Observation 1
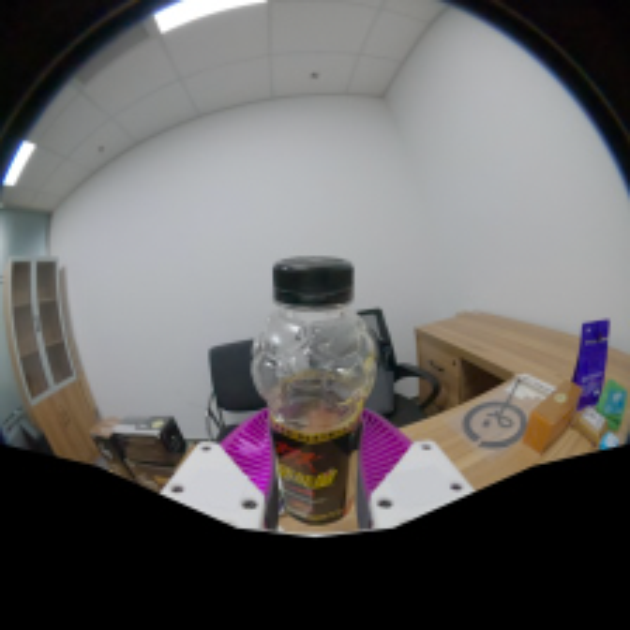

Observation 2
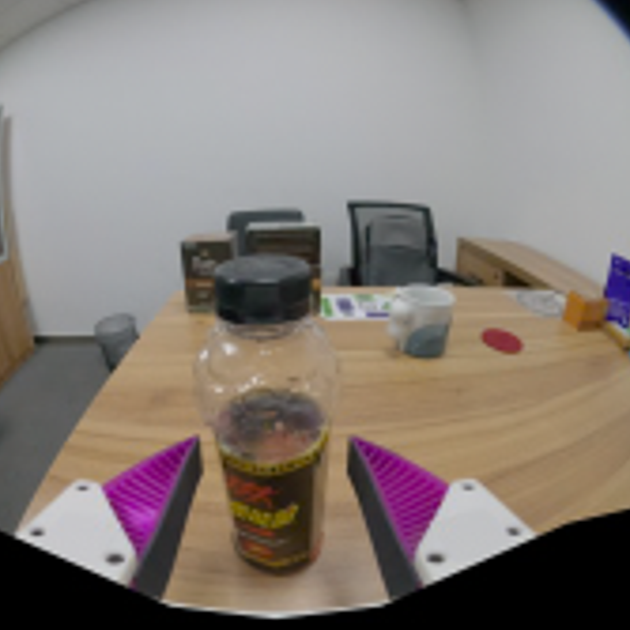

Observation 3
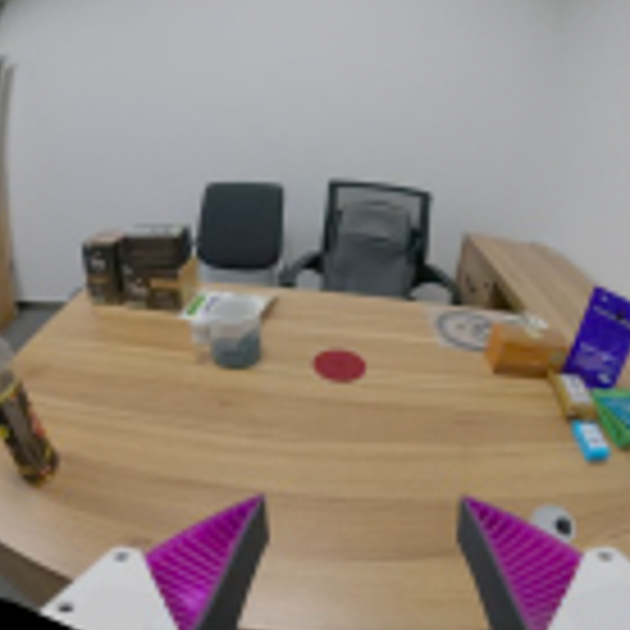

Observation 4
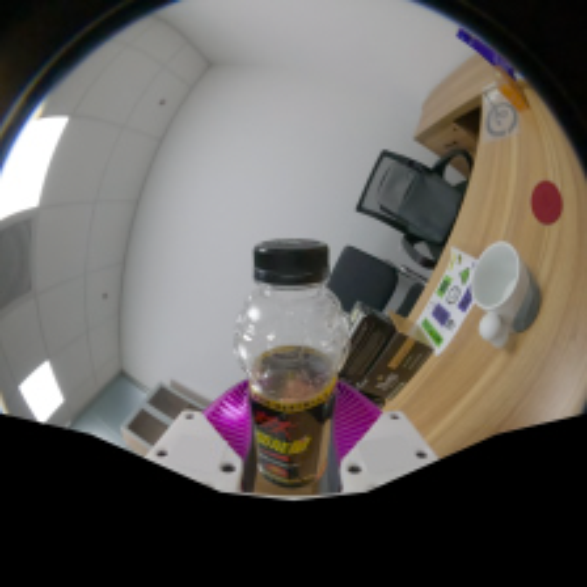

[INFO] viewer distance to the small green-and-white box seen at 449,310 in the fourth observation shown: 37 centimeters
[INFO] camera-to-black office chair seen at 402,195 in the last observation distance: 95 centimeters
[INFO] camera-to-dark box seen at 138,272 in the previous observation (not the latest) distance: 79 centimeters
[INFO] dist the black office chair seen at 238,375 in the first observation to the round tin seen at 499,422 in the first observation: 123 centimeters
